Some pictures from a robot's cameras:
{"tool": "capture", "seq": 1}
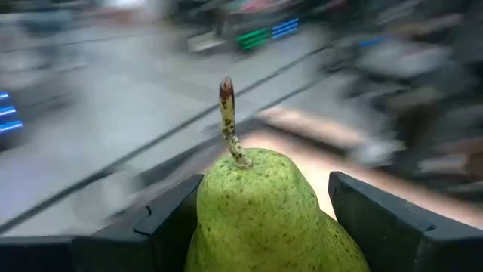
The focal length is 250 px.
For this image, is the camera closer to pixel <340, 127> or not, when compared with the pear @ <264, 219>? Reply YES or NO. NO
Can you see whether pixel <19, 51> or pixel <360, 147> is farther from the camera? Pixel <19, 51>
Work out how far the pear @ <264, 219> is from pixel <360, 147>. 2.0 ft
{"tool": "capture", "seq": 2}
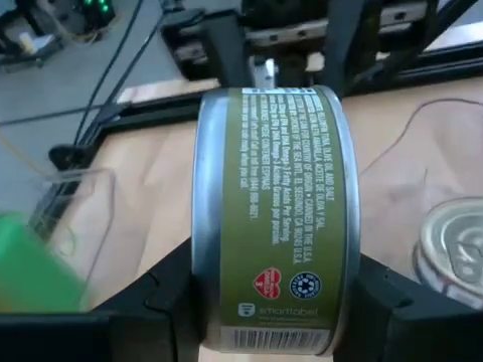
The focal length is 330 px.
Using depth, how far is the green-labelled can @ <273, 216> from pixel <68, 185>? 1.7 ft
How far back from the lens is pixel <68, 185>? 1.7 ft
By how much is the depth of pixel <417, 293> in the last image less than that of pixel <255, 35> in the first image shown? 13.0 ft
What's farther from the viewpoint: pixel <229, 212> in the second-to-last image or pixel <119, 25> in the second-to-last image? Pixel <119, 25> in the second-to-last image
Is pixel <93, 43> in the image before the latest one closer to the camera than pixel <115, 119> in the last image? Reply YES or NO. NO
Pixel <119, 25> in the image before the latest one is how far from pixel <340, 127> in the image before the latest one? 15.6 ft
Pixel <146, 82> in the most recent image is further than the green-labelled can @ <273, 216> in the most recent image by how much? 8.4 ft
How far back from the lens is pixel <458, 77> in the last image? 1.7 ft
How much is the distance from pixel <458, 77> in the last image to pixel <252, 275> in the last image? 1.9 ft
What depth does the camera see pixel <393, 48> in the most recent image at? 0.8 ft
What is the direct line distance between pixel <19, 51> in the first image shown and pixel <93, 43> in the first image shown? 4.4 ft
